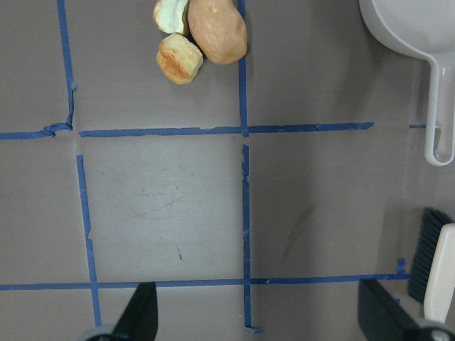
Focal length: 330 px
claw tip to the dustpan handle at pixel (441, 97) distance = 0.371 meters
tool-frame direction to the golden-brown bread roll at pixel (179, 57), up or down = up
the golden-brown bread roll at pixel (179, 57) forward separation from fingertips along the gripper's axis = 0.264 meters
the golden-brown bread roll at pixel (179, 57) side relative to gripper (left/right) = left
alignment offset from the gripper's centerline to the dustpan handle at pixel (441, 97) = 0.243 meters right, then 0.120 meters up
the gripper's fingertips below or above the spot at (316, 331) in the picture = above
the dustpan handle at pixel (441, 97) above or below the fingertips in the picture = above
